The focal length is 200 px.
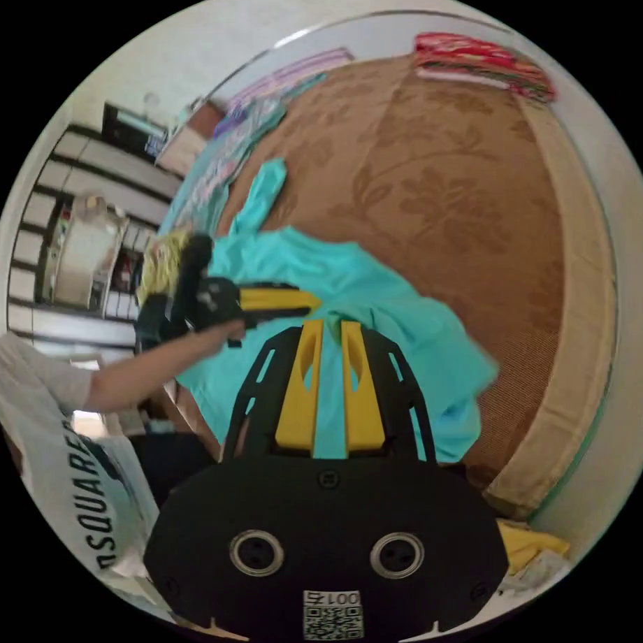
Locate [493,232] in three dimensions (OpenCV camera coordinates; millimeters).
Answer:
(254, -135, 208)

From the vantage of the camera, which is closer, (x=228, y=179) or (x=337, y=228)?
(x=337, y=228)

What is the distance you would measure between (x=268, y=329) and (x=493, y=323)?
1.173ft

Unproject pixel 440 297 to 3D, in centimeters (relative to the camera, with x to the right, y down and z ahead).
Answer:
(16.3, -3.4, 23.9)

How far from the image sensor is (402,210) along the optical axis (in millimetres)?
284

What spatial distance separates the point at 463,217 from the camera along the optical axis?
23.3cm

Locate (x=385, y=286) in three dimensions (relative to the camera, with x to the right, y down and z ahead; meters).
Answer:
(0.091, -0.049, 0.268)

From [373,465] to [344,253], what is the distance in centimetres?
29.7

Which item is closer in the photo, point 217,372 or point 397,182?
point 397,182

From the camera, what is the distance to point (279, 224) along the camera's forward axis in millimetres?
420

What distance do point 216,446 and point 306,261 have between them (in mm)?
496

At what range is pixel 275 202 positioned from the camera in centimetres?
44.7

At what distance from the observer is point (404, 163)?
29.2 centimetres

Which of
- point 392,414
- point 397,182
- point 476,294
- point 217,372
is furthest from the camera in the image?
point 217,372

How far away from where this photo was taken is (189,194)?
0.938 meters

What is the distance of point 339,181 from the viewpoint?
35.8 centimetres

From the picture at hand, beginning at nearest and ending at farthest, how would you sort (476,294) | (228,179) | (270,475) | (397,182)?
(270,475) < (476,294) < (397,182) < (228,179)

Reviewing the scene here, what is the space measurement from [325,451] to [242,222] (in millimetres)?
538

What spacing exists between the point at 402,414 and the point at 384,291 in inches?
8.83

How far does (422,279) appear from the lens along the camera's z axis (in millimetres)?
254

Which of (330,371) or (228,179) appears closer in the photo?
(330,371)

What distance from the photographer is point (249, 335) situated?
15.37 inches

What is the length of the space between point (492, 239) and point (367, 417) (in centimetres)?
31.5
